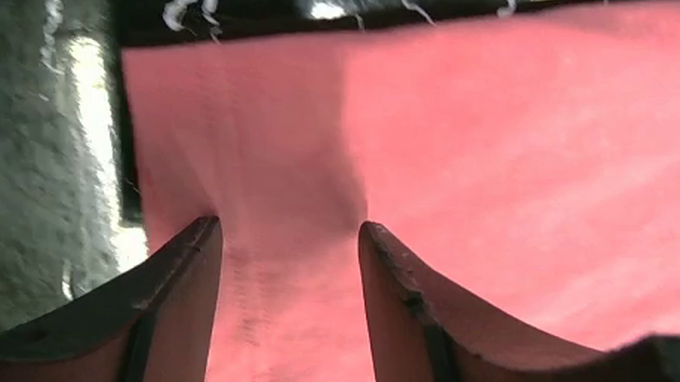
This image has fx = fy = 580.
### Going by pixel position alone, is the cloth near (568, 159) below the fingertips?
no

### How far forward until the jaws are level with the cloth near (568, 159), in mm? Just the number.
25

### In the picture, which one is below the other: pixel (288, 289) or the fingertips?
pixel (288, 289)

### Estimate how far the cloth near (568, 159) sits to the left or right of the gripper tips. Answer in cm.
8.0 to the right

